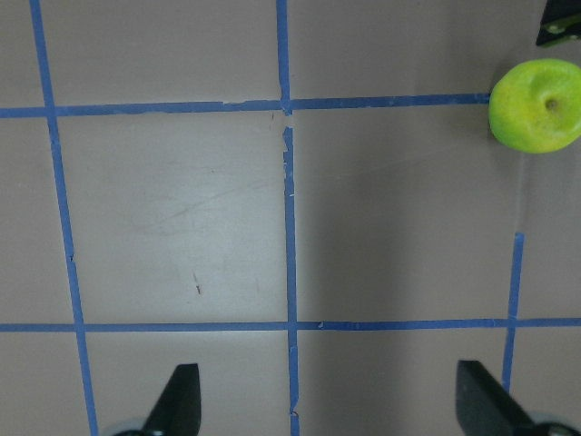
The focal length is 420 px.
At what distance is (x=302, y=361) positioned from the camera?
0.478m

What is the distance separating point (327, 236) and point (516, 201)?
0.198 m

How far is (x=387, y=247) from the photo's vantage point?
44.7cm

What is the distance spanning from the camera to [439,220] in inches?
17.31

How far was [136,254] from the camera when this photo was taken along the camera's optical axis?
0.456m

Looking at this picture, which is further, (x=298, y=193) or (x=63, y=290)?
(x=63, y=290)

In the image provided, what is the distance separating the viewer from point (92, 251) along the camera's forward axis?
456 mm

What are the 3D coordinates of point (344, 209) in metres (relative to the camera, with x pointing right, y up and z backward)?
(0.054, 0.011, -0.440)

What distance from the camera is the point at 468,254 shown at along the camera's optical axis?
44.7cm

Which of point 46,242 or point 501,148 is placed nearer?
point 501,148

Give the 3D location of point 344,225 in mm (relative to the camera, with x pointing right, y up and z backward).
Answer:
(54, -6, -444)

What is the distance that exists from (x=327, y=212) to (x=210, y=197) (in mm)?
123

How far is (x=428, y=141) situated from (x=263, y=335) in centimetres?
27.3

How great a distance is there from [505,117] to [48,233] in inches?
18.45

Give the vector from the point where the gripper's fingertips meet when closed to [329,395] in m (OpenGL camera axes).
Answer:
(0.030, -0.146, -0.326)

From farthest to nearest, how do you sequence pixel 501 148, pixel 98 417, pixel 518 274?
pixel 98 417 > pixel 518 274 > pixel 501 148

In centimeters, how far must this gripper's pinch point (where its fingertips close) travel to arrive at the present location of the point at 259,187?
29.5

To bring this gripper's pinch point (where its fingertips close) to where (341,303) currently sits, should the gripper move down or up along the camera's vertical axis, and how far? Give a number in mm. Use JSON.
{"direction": "down", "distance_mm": 35}

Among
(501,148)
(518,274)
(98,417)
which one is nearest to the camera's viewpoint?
(501,148)

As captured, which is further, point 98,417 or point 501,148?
point 98,417

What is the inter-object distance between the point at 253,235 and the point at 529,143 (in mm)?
274

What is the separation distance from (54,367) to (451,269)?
463mm

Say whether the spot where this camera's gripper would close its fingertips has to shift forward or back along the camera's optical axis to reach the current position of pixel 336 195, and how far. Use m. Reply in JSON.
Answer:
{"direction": "forward", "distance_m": 0.277}

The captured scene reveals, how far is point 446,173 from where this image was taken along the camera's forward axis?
429 millimetres

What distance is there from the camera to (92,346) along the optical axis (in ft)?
1.578

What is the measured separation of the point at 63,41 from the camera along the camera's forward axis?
410 millimetres

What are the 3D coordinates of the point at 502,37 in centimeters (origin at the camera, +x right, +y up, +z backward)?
(20.0, 17.4, -40.1)
